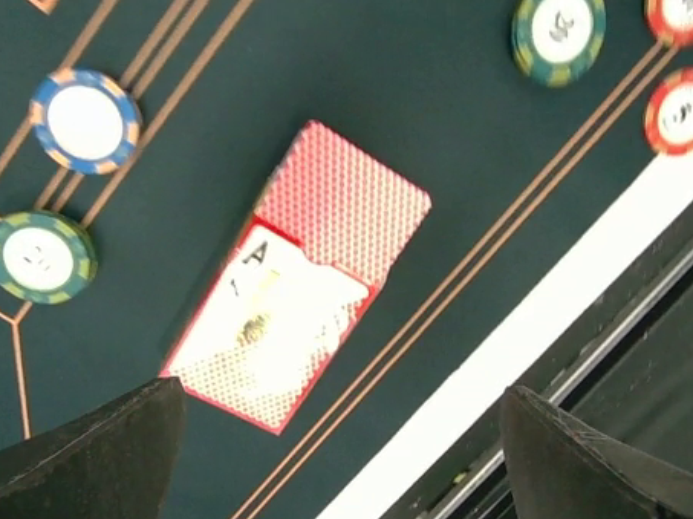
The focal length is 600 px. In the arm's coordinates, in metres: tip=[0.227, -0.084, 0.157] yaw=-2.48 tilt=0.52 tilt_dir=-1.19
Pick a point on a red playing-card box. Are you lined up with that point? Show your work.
Red playing-card box: at (334, 221)
Going straight down, the gripper lands at: (307, 259)
Gap right in the image ≈ 0.012 m
Gap up in the image ≈ 0.016 m
Image right, in the arm's axes = (cos(yaw), sin(yaw)) = (cos(-2.48), sin(-2.48)) = (-0.789, -0.614)
Image up, in the arm's axes = (-sin(yaw), cos(yaw)) = (0.614, -0.789)
Move = gap right × image right + gap up × image up = 0.012 × (-0.789, -0.614) + 0.016 × (0.614, -0.789) = (0.000, -0.020) m
Target = tip + move = (0.227, -0.084) + (0.000, -0.020) = (0.227, -0.104) m
Length of the move = √(0.000² + (-0.020)²) = 0.02000 m
Lined up (within 0.02 m)? 0.02000 ≥ 0.02, so no
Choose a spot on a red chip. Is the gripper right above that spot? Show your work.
Red chip: at (684, 106)
Going straight down, the gripper lands at: (307, 259)
Gap right in the image ≈ 0.183 m
Gap up in the image ≈ 0.064 m
Image right, in the arm's axes = (cos(yaw), sin(yaw)) = (cos(-2.48), sin(-2.48)) = (-0.789, -0.614)
Image up, in the arm's axes = (-sin(yaw), cos(yaw)) = (0.614, -0.789)
Move = gap right × image right + gap up × image up = 0.183 × (-0.789, -0.614) + 0.064 × (0.614, -0.789) = (-0.105, -0.163) m
Target = tip + move = (0.227, -0.084) + (-0.105, -0.163) = (0.122, -0.247) m
Length of the move = √((-0.105)² + (-0.163)²) = 0.194 m
Lined up (within 0.02 m)? 0.194 ≥ 0.02, so no
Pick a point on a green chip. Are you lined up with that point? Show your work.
Green chip: at (562, 16)
Going straight down, the gripper lands at: (307, 259)
Gap right in the image ≈ 0.109 m
Gap up in the image ≈ 0.100 m
Image right, in the arm's axes = (cos(yaw), sin(yaw)) = (cos(-2.48), sin(-2.48)) = (-0.789, -0.614)
Image up, in the arm's axes = (-sin(yaw), cos(yaw)) = (0.614, -0.789)
Move = gap right × image right + gap up × image up = 0.109 × (-0.789, -0.614) + 0.100 × (0.614, -0.789) = (-0.025, -0.146) m
Target = tip + move = (0.227, -0.084) + (-0.025, -0.146) = (0.202, -0.230) m
Length of the move = √((-0.025)² + (-0.146)²) = 0.148 m
Lined up (within 0.02 m)? 0.148 ≥ 0.02, so no
